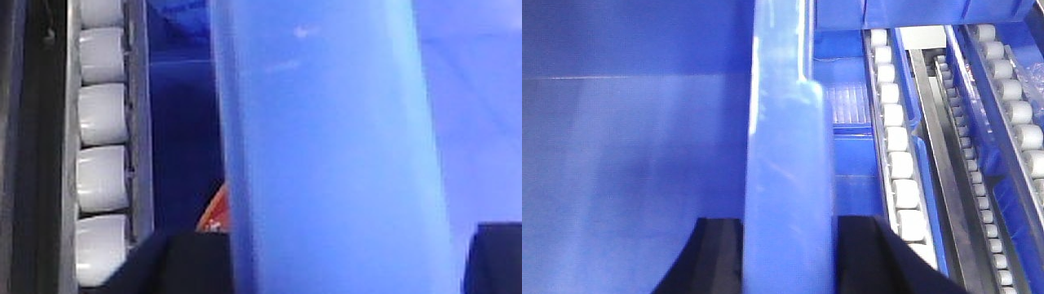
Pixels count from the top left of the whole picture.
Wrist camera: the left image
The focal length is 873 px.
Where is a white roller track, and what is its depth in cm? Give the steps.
Location: (103, 119)
Edge pixels: (77, 69), (127, 68)
Span in the image = sqrt((127 - 77)^2 + (69 - 68)^2) = 50 px
Actual span: about 2.5 cm
Depth = focal length * actual span / span in the image = 873 * 2.5 / 50 = 43.6 cm
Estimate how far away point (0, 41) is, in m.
0.450
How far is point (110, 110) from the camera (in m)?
0.444
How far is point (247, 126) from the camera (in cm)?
9.3
